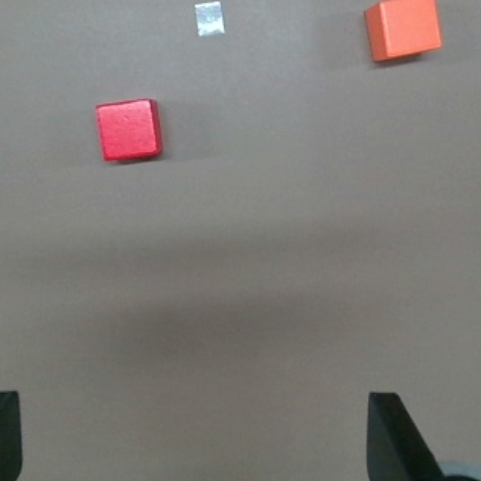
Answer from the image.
Judging by the image, how wide do you think the red block seen at (128,124) is?
5.2cm
The red block seen at (128,124) is how far from the camera?
51.9cm
